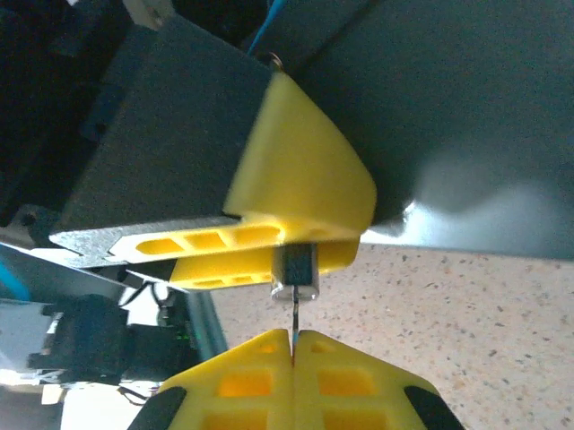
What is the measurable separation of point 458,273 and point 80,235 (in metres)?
0.189

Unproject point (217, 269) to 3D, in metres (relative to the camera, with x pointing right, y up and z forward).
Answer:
(-0.023, -0.016, 0.114)

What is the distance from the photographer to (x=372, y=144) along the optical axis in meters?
0.086

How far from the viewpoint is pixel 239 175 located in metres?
0.071

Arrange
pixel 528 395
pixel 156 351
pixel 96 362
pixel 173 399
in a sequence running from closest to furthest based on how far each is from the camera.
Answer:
pixel 173 399
pixel 528 395
pixel 96 362
pixel 156 351

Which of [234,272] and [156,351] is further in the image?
[156,351]

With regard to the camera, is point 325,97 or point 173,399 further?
point 325,97

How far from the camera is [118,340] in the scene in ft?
1.189

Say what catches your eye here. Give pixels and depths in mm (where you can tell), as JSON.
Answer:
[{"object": "thin key", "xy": [296, 315]}, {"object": "small padlock", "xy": [295, 269], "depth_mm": 92}]

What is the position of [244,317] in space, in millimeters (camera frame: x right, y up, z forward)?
(-44, -100, 353)

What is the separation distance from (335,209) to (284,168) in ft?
0.052

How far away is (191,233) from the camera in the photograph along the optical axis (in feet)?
0.247

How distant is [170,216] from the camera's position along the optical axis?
0.069m

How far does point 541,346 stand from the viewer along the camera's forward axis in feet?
0.517

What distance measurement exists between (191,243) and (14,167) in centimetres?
4.4

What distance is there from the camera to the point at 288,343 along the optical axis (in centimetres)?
8.1

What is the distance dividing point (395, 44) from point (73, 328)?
15.13 inches

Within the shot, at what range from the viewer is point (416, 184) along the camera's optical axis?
0.086m
